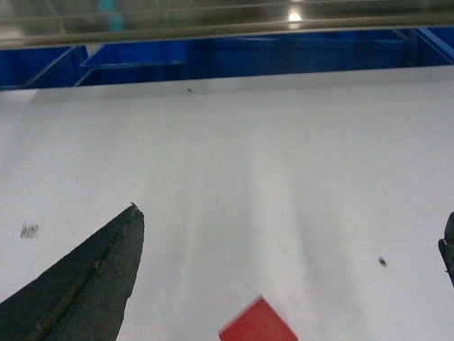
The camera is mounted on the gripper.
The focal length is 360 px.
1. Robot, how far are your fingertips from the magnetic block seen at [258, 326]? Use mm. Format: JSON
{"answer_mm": 140}
